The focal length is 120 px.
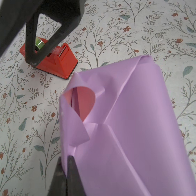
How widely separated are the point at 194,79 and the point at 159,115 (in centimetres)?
18.6

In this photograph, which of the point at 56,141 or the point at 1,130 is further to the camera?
the point at 1,130

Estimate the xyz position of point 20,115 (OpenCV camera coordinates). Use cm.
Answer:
(-20.0, 4.3, 26.9)

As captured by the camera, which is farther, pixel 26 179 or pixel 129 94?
pixel 26 179

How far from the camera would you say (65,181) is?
6.7 cm

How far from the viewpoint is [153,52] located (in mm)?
290

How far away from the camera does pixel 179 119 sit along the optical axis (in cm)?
22.7

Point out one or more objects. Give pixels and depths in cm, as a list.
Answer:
- paper (127, 118): 11.1 cm

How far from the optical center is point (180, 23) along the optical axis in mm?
312

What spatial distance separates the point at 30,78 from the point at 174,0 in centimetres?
42.5

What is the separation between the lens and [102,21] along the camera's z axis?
367 millimetres

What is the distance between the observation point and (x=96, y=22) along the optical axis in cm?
36.8

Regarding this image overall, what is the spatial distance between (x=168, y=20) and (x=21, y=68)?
41.9 cm

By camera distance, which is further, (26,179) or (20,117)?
(20,117)

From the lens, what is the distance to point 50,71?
297 mm

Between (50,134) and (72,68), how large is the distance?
156mm

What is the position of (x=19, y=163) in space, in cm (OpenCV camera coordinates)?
(-16.4, 13.0, 22.1)

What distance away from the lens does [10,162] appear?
8.80 inches
